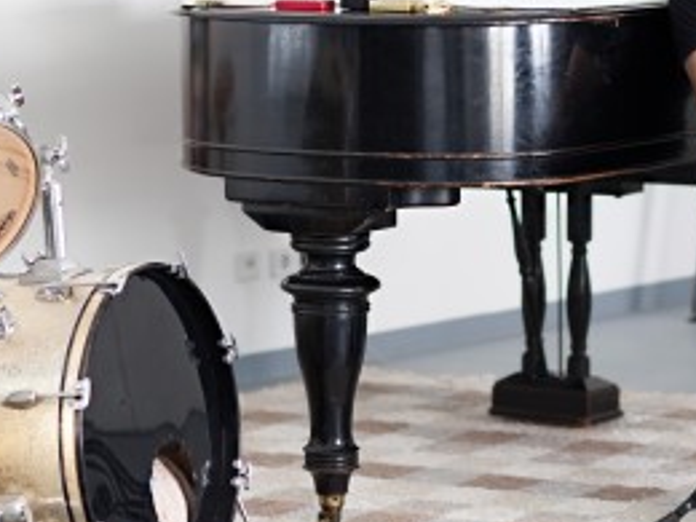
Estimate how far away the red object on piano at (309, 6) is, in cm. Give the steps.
Edge pixels: (273, 5), (338, 6)
Real size: about 10.7 cm
Apparent size = sqrt((338 - 273)^2 + (6 - 5)^2) = 65 px
Focal length: about 2660 px
Distance = focal length * real size / apparent size = 2660 * 10.7 / 65 = 437.9 cm
